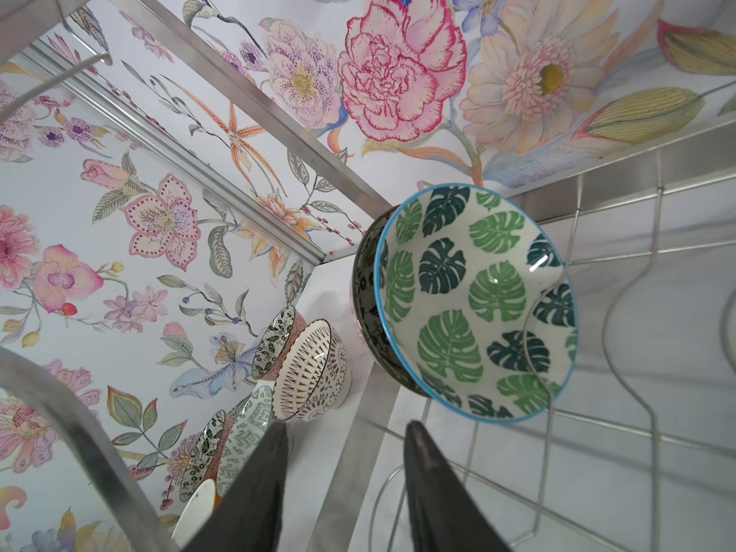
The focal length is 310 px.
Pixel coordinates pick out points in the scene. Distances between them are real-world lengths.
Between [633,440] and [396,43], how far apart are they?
0.32m

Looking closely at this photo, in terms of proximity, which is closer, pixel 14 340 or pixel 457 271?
pixel 457 271

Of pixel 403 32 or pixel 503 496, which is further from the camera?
pixel 403 32

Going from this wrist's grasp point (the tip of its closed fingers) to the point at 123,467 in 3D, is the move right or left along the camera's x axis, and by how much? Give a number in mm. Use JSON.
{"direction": "left", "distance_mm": 116}

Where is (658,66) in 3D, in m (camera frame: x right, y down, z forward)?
(0.207, -0.141, 0.232)

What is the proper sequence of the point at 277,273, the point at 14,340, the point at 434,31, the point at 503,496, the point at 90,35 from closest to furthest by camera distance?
the point at 503,496
the point at 434,31
the point at 90,35
the point at 14,340
the point at 277,273

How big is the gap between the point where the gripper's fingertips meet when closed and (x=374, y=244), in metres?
0.11

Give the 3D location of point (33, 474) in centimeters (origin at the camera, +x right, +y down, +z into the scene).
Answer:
(-52.6, 29.3, 45.4)

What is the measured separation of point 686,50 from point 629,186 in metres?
0.13

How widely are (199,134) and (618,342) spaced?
2.042ft

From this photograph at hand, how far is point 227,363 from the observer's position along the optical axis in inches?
24.70

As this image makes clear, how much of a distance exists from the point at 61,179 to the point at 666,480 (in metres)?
0.79

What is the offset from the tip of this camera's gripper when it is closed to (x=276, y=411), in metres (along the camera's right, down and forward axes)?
(-0.096, 0.097, 0.255)

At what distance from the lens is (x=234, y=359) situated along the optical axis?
0.64 metres

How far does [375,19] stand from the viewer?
0.903ft

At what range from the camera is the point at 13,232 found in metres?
0.45

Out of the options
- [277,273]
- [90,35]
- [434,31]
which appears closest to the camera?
[434,31]

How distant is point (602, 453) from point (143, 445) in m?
0.67

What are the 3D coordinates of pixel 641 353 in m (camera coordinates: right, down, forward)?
(0.147, 0.039, 0.183)

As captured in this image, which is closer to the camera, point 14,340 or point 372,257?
point 372,257

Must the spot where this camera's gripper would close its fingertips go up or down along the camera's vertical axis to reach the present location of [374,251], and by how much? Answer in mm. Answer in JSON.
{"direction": "up", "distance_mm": 60}

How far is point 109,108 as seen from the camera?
51.5 cm

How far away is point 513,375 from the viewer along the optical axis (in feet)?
0.60

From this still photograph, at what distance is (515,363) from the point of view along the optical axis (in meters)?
0.19

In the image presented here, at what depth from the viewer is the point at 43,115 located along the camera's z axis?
47.7cm

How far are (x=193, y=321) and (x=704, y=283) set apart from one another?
0.68 m

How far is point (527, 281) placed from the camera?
8.06 inches
